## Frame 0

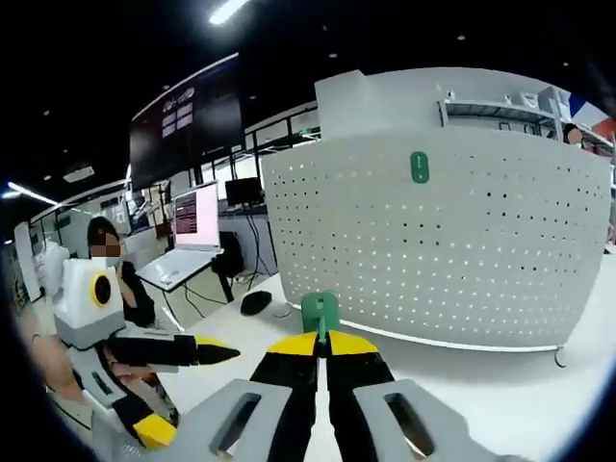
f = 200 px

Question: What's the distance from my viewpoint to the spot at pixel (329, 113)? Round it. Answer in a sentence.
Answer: From where the picture was taken, the spot at pixel (329, 113) is about 258 centimetres away.

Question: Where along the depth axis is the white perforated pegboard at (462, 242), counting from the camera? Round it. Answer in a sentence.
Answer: Relative to the camera, the white perforated pegboard at (462, 242) sits at a depth of 24 centimetres.

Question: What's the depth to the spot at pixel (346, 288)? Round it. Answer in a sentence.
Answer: In camera coordinates, the spot at pixel (346, 288) has a depth of 38 centimetres.

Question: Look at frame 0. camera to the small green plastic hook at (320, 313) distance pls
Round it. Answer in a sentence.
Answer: Seen from the camera, the small green plastic hook at (320, 313) lies at a depth of 13 centimetres.

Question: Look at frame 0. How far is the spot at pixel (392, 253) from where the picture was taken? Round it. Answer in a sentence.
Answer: The camera sees the spot at pixel (392, 253) at a depth of 31 centimetres.

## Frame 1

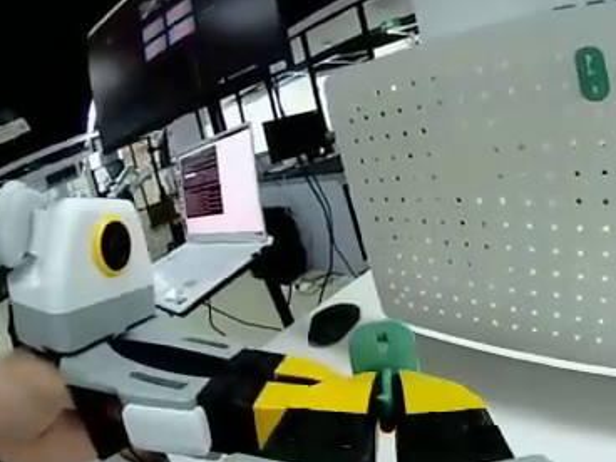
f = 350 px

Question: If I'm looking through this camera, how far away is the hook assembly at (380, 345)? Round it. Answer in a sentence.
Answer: As far as I can tell, the hook assembly at (380, 345) is 12 centimetres from the camera.

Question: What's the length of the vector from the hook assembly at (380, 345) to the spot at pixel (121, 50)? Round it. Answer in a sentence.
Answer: The direct distance between the hook assembly at (380, 345) and the spot at pixel (121, 50) works out to 88 centimetres.

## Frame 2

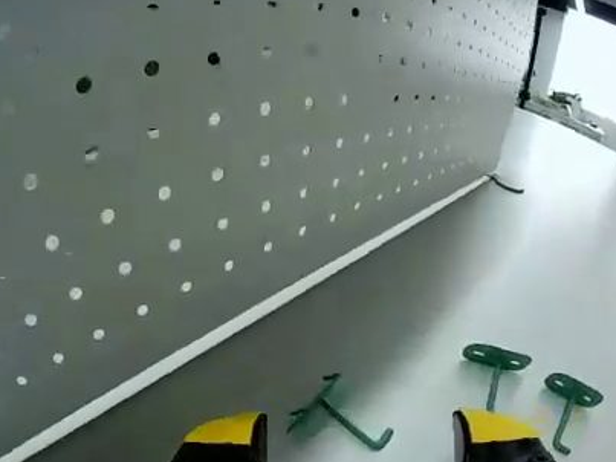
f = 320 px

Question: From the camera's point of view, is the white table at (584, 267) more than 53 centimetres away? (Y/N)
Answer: N

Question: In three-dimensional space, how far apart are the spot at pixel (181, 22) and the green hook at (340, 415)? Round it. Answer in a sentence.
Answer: Between the spot at pixel (181, 22) and the green hook at (340, 415), the distance is 19 centimetres.

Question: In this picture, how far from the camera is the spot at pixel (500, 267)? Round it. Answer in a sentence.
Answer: From the lens, the spot at pixel (500, 267) is about 25 centimetres away.

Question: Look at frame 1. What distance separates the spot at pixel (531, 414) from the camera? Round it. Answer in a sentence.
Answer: From the lens, the spot at pixel (531, 414) is about 27 centimetres away.

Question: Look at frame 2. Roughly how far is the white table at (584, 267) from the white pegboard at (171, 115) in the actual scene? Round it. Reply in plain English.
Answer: Straight-line distance, the white table at (584, 267) to the white pegboard at (171, 115): 38 centimetres.

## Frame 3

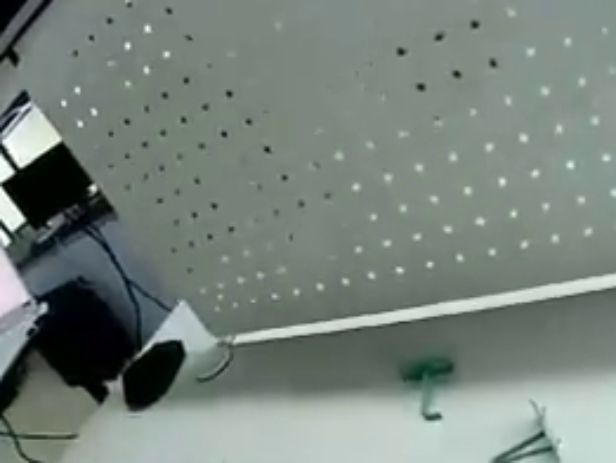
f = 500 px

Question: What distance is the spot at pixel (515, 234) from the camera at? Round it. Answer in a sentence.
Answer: Seen from the camera, the spot at pixel (515, 234) lies at a depth of 34 centimetres.

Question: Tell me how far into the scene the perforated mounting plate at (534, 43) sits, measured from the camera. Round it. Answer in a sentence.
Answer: The camera sees the perforated mounting plate at (534, 43) at a depth of 26 centimetres.

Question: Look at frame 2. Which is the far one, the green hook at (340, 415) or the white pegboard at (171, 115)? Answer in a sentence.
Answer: Of the green hook at (340, 415) and the white pegboard at (171, 115), the more distant from the viewpoint is the green hook.

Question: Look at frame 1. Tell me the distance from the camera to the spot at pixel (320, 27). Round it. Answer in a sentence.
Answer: Looking through the camera, the spot at pixel (320, 27) is about 402 centimetres away.

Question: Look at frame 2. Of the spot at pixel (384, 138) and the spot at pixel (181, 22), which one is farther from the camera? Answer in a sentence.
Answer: Of the spot at pixel (181, 22) and the spot at pixel (384, 138), the one sitting further away is the spot at pixel (384, 138).

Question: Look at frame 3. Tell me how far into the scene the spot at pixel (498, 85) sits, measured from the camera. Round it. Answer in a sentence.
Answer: Along the camera's viewing axis, the spot at pixel (498, 85) is 29 centimetres out.

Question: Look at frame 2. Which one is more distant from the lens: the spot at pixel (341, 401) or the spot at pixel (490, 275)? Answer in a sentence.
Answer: Comparing the spot at pixel (341, 401) with the spot at pixel (490, 275), the object at greater depth is the spot at pixel (490, 275).

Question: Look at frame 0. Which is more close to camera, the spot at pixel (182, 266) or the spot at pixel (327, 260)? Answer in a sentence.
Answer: Of the spot at pixel (182, 266) and the spot at pixel (327, 260), the camera is closer to the spot at pixel (327, 260).

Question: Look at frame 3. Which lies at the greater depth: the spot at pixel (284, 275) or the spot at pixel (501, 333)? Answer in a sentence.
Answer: Of the spot at pixel (284, 275) and the spot at pixel (501, 333), the more remote from the camera is the spot at pixel (284, 275).

